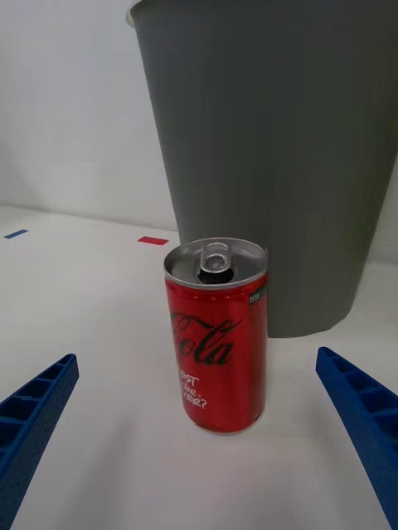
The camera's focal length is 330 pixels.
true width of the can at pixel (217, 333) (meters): 0.050
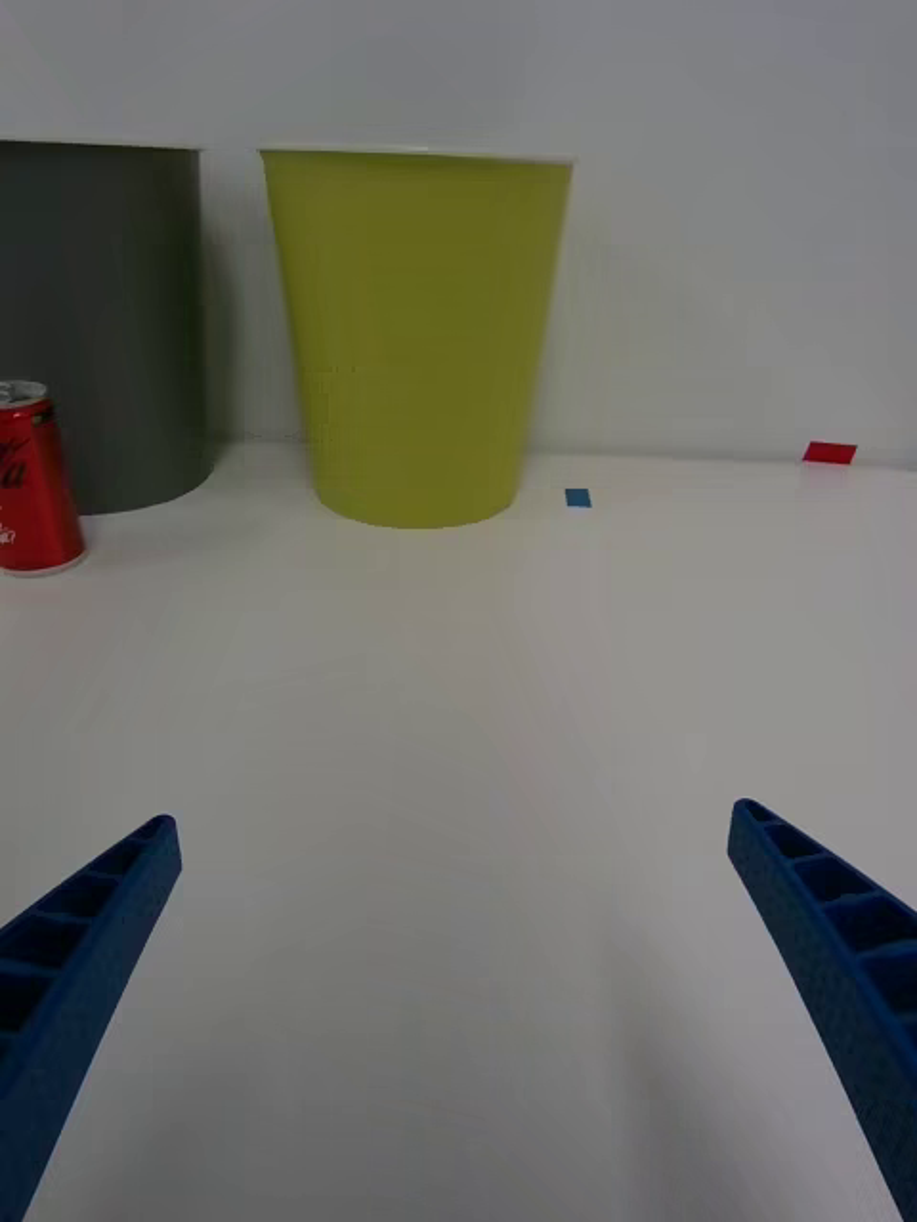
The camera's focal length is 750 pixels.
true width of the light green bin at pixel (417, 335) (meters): 0.170
